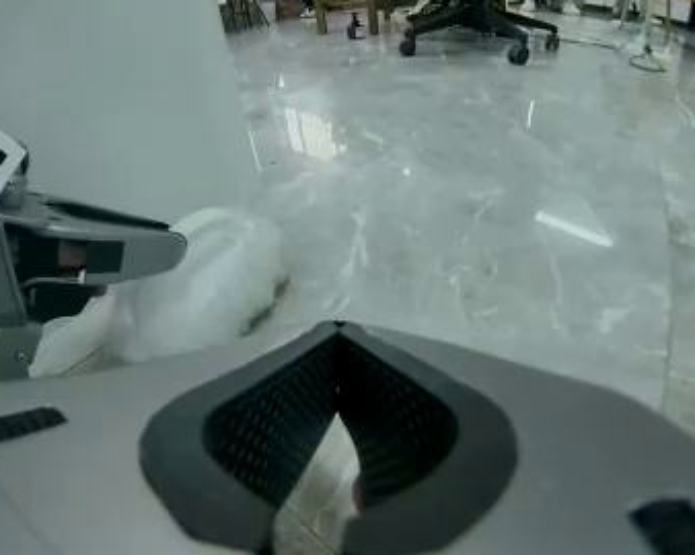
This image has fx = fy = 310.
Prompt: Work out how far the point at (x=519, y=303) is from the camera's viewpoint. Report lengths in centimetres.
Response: I'd say 25.8 cm.

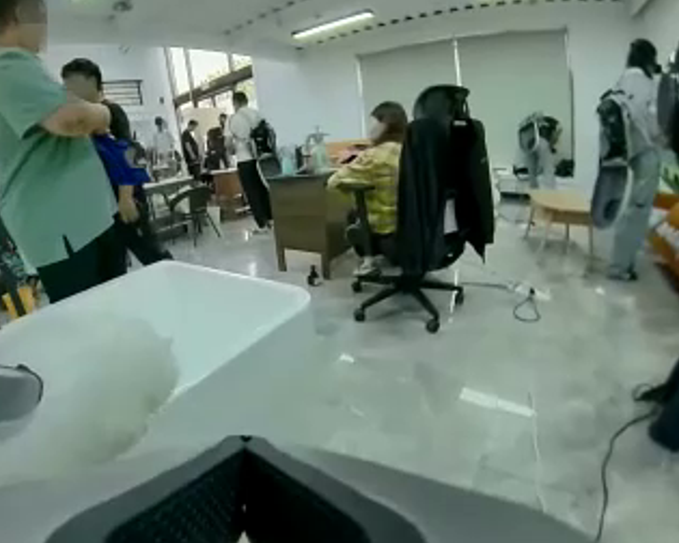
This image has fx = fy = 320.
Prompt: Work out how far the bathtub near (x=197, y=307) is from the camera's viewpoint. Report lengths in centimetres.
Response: I'd say 100.1 cm.

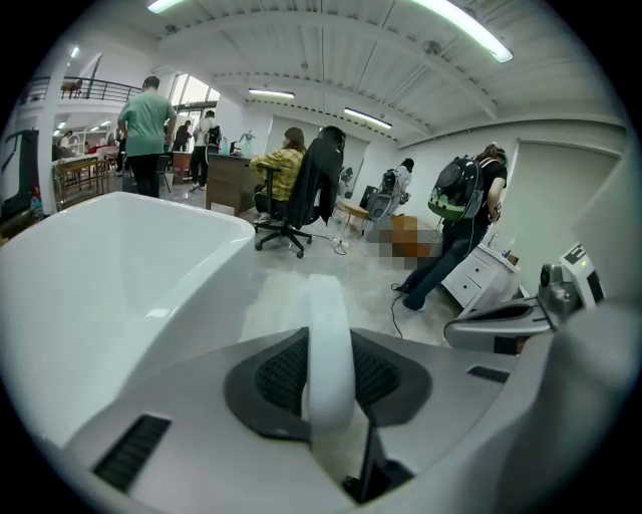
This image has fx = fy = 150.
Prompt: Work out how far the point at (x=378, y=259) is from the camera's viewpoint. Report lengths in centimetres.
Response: I'd say 188.9 cm.

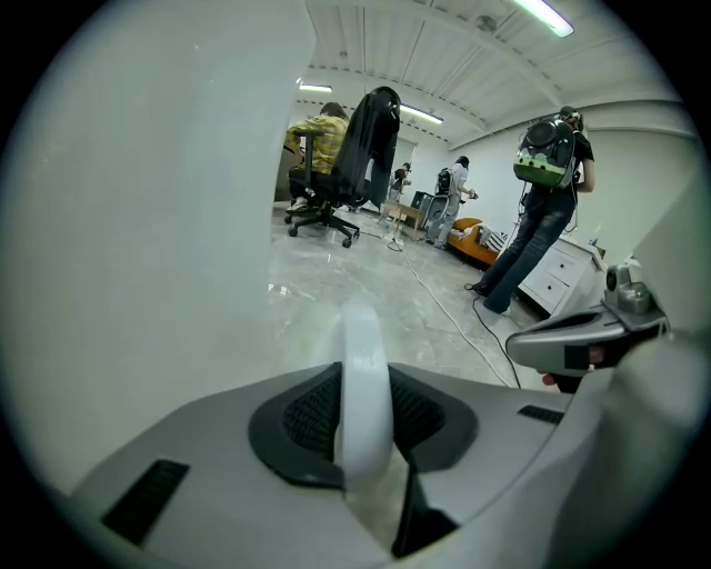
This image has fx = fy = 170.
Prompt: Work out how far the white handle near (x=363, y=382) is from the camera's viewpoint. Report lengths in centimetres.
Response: I'd say 8.8 cm.

